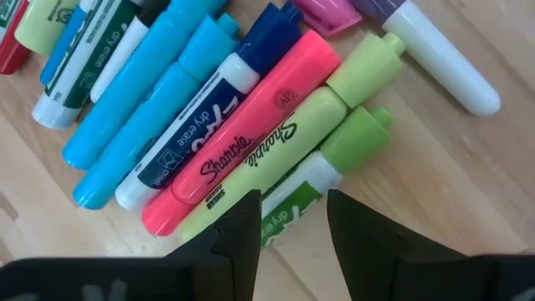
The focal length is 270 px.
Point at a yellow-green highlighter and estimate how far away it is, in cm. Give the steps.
Pixel: (276, 159)
Edge pixels: (278, 126), (306, 155)
Size in the image = √((306 − 278)² + (155 − 126)²) = 40 px
True size ≈ 1.6 cm
Distance from the camera = focal length × true size ÷ size in the image = 270 × 1.6 ÷ 40 = 10.8 cm
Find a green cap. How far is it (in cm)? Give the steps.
Pixel: (358, 140)
Edge pixels: (332, 165), (386, 111)
Size in the image = √((386 − 332)² + (165 − 111)²) = 76 px
True size ≈ 2.9 cm
Distance from the camera = focal length × true size ÷ size in the image = 270 × 2.9 ÷ 76 = 10.3 cm
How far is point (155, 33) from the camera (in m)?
0.116
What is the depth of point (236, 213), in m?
0.081
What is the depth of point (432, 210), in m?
0.112
